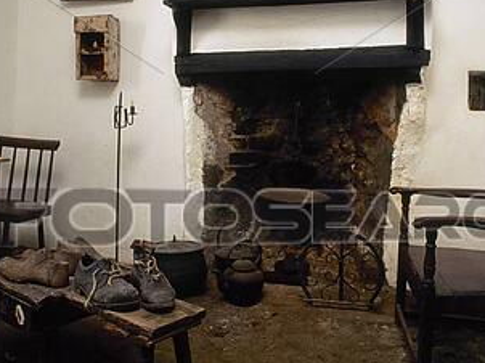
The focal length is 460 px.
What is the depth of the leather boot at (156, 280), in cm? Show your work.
Opposite edges: (142, 239), (162, 313)
Real size across the line of sight ≈ 22.1 cm
Size in pixels = √((162 − 142)² + (313 − 239)²) = 77 px
Distance = focal length × real size / size in pixels = 460 × 22.1 / 77 = 132.0 cm
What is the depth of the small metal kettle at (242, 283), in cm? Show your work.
Opposite edges: (242, 259), (242, 307)
Real size across the line of sight ≈ 22.4 cm
Size in pixels = 307 − 259 = 48 px
Distance = focal length × real size / size in pixels = 460 × 22.4 / 48 = 214.7 cm
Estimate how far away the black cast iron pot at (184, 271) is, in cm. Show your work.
Opposite edges: (180, 239), (180, 297)
Real size across the line of sight ≈ 27.9 cm
Size in pixels = 297 − 239 = 58 px
Distance = focal length × real size / size in pixels = 460 × 27.9 / 58 = 221.3 cm
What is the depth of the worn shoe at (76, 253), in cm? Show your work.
Opposite edges: (69, 274), (102, 256)
Real size across the line of sight ≈ 12.9 cm
Size in pixels = √((102 − 69)² + (274 − 256)²) = 38 px
Distance = focal length × real size / size in pixels = 460 × 12.9 / 38 = 156.2 cm
